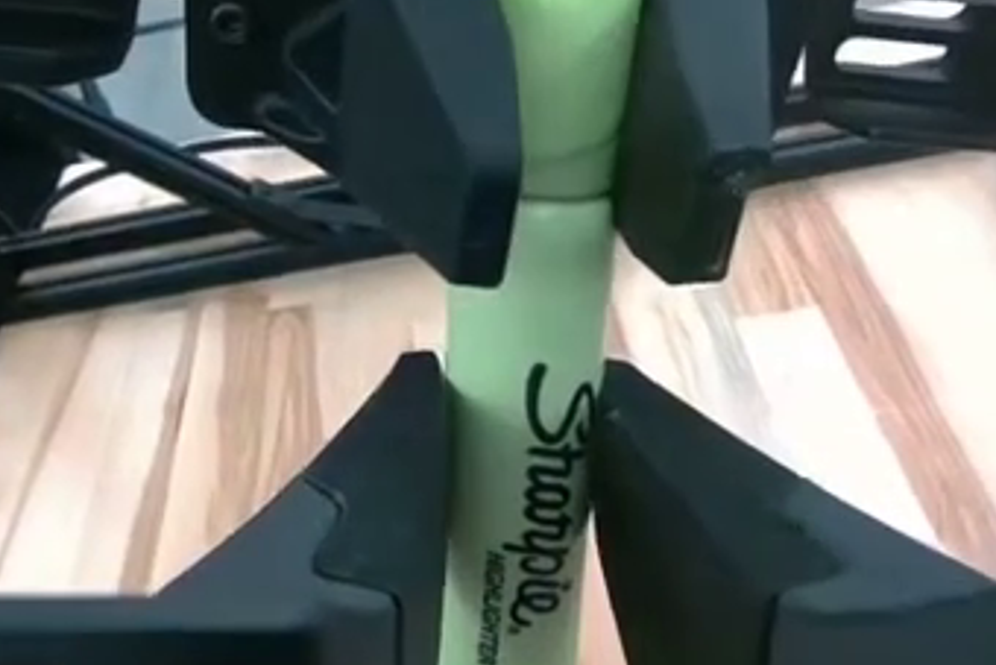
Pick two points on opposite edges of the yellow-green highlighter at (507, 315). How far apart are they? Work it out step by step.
Actual span: about 1.6 cm
Endpoints: (445, 309), (608, 325)
Span in pixels = sqrt((608 - 445)^2 + (325 - 309)^2) = 164 px
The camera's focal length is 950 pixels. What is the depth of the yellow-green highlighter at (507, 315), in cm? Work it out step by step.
Distance from the camera = focal length * actual span / span in pixels = 950 * 1.6 / 164 = 9.3 cm
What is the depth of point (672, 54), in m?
0.08
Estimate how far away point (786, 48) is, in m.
0.13
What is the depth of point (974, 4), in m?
0.14
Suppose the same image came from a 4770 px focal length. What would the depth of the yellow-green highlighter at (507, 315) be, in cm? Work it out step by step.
Distance from the camera = focal length * actual span / span in pixels = 4770 * 1.6 / 164 = 46.5 cm
